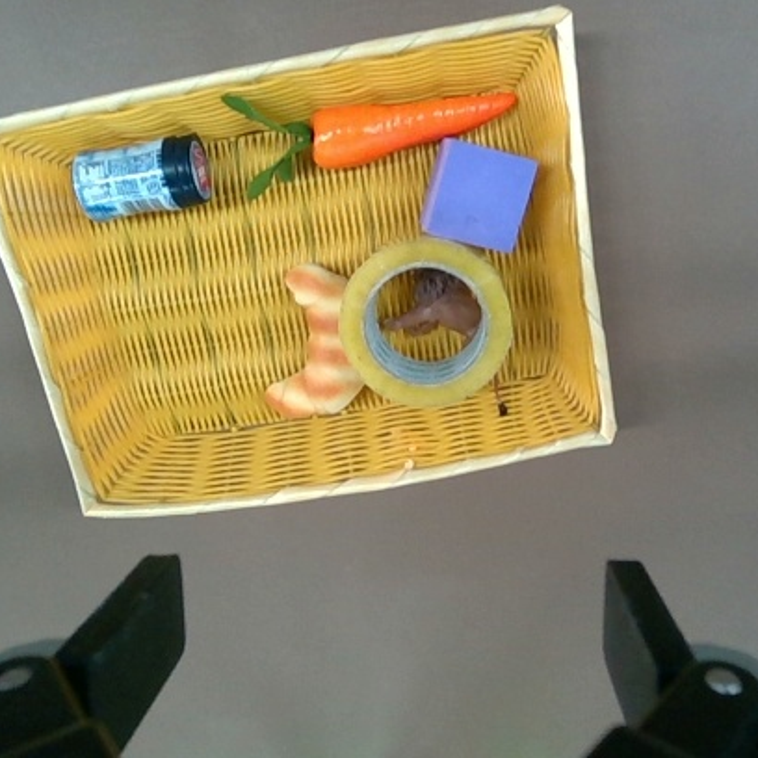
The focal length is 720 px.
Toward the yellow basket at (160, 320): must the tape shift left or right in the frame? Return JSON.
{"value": "left"}
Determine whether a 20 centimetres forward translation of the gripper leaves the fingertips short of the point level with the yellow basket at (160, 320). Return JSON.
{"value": true}
